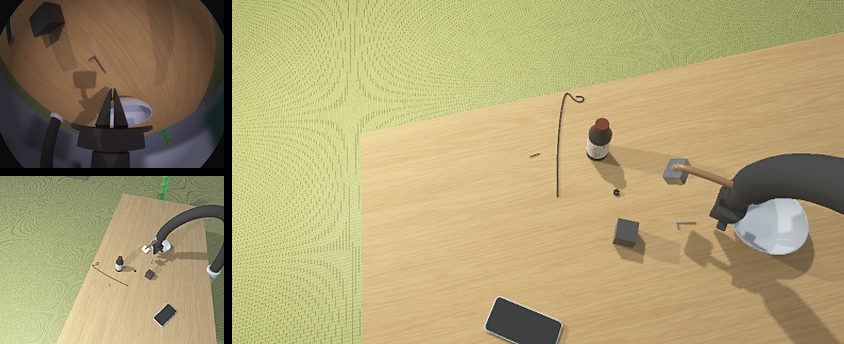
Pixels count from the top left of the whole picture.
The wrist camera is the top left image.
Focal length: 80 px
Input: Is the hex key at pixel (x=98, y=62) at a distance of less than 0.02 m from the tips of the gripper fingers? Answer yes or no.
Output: no
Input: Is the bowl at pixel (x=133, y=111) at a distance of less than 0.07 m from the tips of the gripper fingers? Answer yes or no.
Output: no
